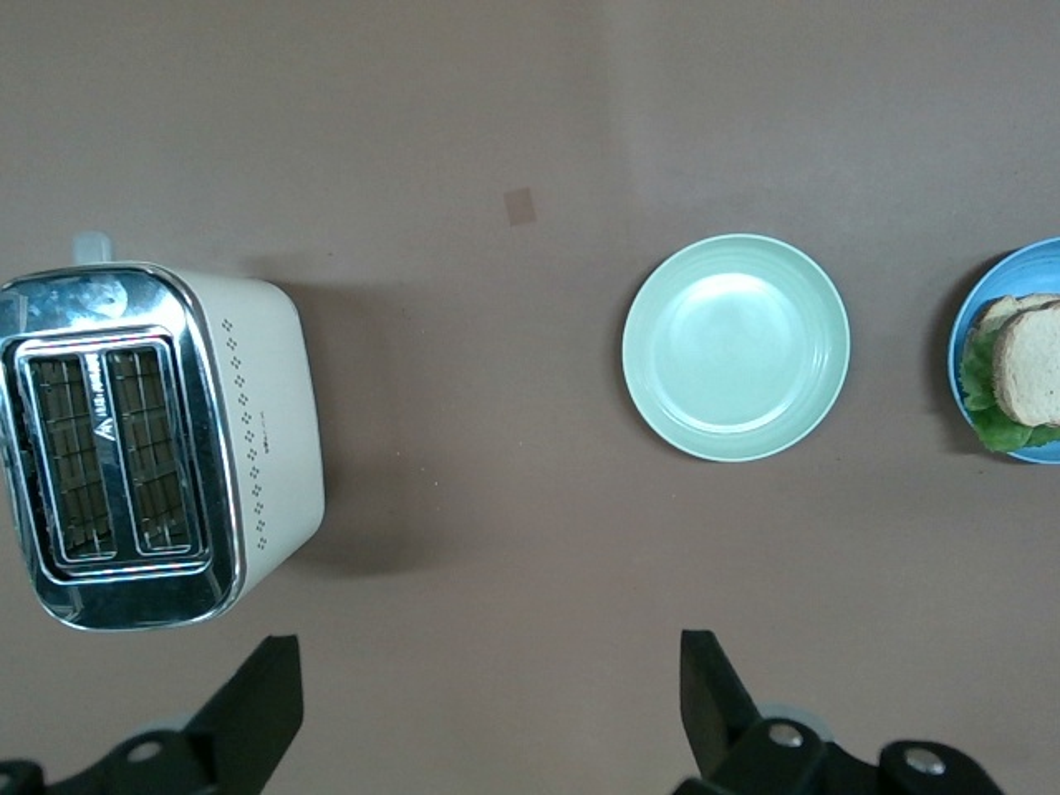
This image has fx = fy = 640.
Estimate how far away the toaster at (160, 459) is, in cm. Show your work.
Physical size ≈ 24.2 cm
Edges: (141, 263), (177, 623)
Apparent size = √((177 − 141)² + (623 − 263)²) = 362 px
Depth = focal length × physical size / apparent size = 640 × 24.2 / 362 = 42.8 cm
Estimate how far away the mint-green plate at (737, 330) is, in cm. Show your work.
Physical size ≈ 20.1 cm
Edges: (736, 234), (736, 461)
Apparent size = 461 − 234 = 227 px
Depth = focal length × physical size / apparent size = 640 × 20.1 / 227 = 56.7 cm
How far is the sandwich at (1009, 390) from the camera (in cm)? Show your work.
Physical size ≈ 13.4 cm
Edges: (1009, 297), (1009, 451)
Apparent size = 451 − 297 = 154 px
Depth = focal length × physical size / apparent size = 640 × 13.4 / 154 = 55.7 cm
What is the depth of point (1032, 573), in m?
0.602
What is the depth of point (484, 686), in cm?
63.2
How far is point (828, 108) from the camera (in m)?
0.553
